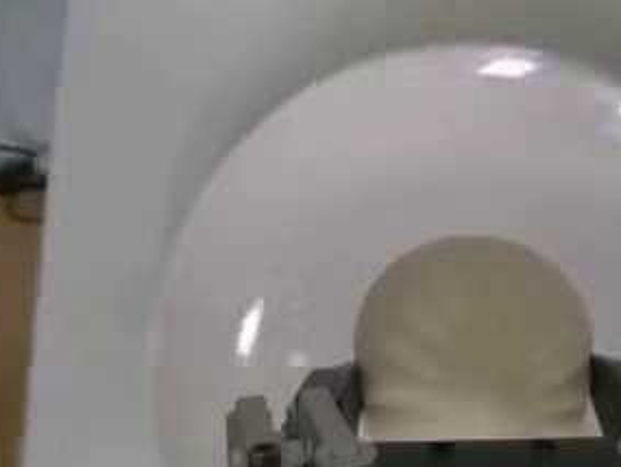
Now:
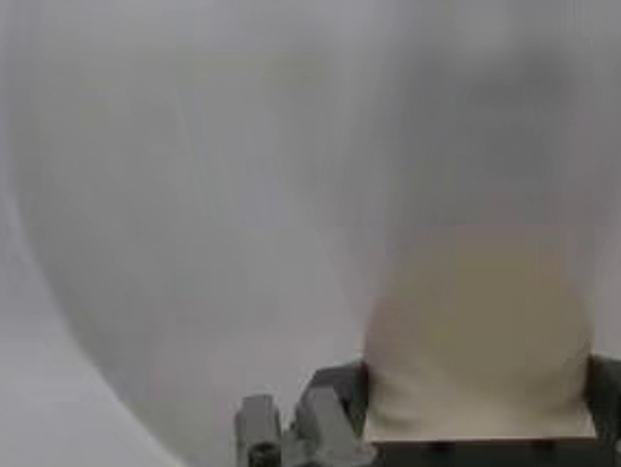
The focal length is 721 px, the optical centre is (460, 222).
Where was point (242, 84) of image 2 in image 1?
[301, 348]
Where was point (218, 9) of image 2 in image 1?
[290, 300]
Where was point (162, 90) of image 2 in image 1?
[249, 352]
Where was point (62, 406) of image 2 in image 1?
out of view
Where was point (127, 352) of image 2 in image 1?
out of view
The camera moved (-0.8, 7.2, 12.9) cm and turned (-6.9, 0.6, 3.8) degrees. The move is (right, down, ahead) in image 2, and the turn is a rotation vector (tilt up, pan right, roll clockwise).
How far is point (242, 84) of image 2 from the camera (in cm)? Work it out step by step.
Same point in image 1: (301, 348)
Lens distortion: small
Without the rotation = (301, 348) rotated by (6.9, -0.6, -3.8) degrees = (301, 271)
Shift in y = 271 − 84 = 187 px
Pixels from centre = 271 − 222 = 49 px
Depth = (focal length × move down − pixels from centre × move ahead) ÷ shift = (721 × 7.2 − 49 × 12.9) ÷ 187 = (5191.2 − 632.1) ÷ 187 = 4559.1 ÷ 187 = 24.4 cm
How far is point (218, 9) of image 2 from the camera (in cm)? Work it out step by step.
Same point in image 1: (290, 300)
Lens distortion: small
Without the rotation = (290, 300) rotated by (6.9, -0.6, -3.8) degrees = (286, 224)
Shift in y = 224 − 9 = 215 px
Pixels from centre = 224 − 222 = 2 px
Depth = (focal length × move down − pixels from centre × move ahead) ÷ shift = (721 × 7.2 − 2 × 12.9) ÷ 215 = (5191.2 − 25.8) ÷ 215 = 5165.4 ÷ 215 = 24.0 cm
